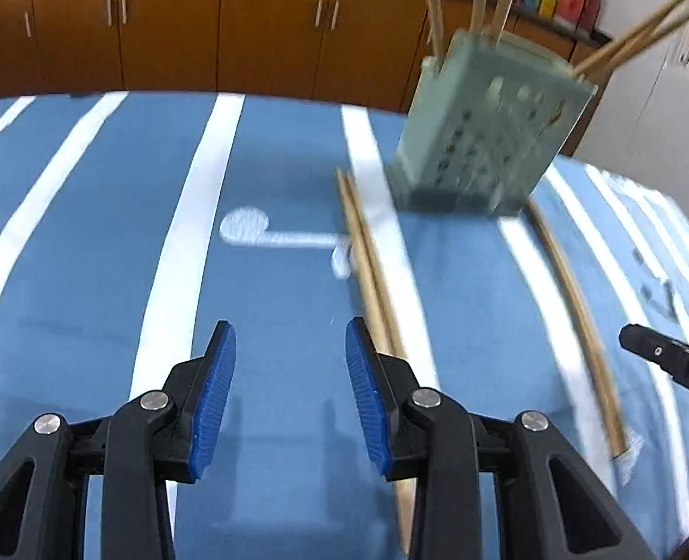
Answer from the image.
> Estimate how far from the lens the pale green perforated utensil holder near (x=484, y=129) is.
From where the picture was taken, the pale green perforated utensil holder near (x=484, y=129) is about 228mm away.
> i need the depth for the blue striped tablecloth near (x=67, y=267)
Looking through the camera, the blue striped tablecloth near (x=67, y=267) is about 178mm away.
> I want to know how far pixel (x=280, y=279) is from the camera.
The depth of pixel (x=280, y=279) is 215mm.
> how far apart the pale green perforated utensil holder near (x=484, y=129) and the blue striped tablecloth near (x=67, y=267)
The distance separating the pale green perforated utensil holder near (x=484, y=129) and the blue striped tablecloth near (x=67, y=267) is roughly 289mm.
> what is distance of pixel (x=185, y=359) to the camera
Pixel (x=185, y=359) appears at a camera distance of 171mm.
